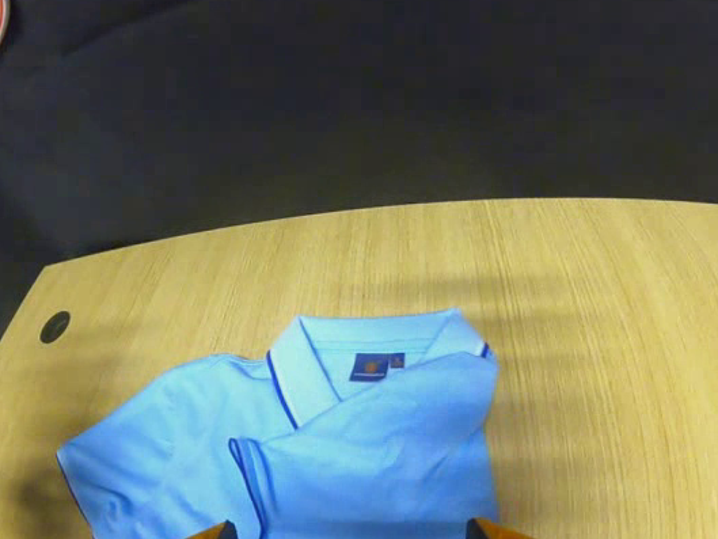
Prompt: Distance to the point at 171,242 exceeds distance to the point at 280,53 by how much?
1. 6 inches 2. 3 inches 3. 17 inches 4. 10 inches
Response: 4

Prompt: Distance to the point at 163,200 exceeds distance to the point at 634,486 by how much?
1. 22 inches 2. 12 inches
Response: 2

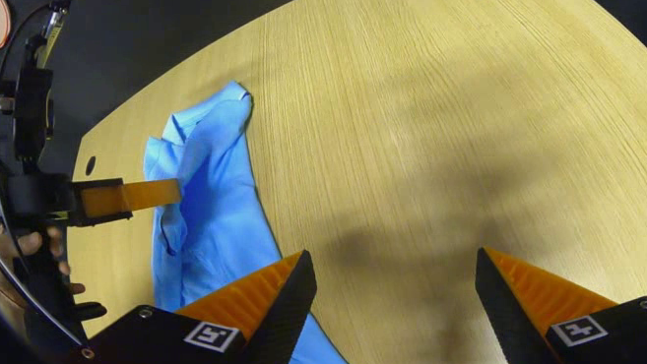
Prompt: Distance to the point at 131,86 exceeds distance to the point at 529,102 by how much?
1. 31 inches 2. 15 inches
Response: 2

